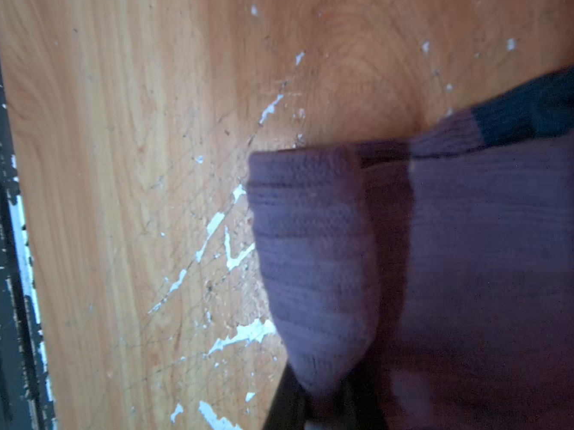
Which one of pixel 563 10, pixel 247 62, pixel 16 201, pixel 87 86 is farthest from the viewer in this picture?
pixel 16 201

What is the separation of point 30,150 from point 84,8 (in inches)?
2.76

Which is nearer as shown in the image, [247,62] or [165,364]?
[247,62]

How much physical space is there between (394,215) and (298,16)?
6.9 centimetres

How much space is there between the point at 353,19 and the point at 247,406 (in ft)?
0.467

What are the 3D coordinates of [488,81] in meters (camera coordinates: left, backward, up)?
(-0.058, -0.074, 0.036)

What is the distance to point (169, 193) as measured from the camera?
0.414ft

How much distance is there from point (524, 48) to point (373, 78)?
42 mm

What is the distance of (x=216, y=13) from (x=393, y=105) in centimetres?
7.2

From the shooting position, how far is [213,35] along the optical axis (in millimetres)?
106

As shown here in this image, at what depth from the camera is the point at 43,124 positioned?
14.9 cm

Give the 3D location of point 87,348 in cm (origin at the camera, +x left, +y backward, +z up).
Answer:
(9.6, -16.2, -6.1)

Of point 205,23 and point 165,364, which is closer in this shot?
point 205,23

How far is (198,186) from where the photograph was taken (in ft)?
0.393

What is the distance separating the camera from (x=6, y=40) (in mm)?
150

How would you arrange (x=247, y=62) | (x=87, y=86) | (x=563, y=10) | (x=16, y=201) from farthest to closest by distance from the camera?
(x=16, y=201), (x=87, y=86), (x=247, y=62), (x=563, y=10)

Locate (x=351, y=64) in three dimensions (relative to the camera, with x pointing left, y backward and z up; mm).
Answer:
(-21, -88, 46)

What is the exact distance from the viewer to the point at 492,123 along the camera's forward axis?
0.072 m

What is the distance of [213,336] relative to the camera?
129 mm

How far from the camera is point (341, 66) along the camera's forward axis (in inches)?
3.53

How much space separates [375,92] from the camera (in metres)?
0.087

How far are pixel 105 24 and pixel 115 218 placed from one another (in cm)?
7.6

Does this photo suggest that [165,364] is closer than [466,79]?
No
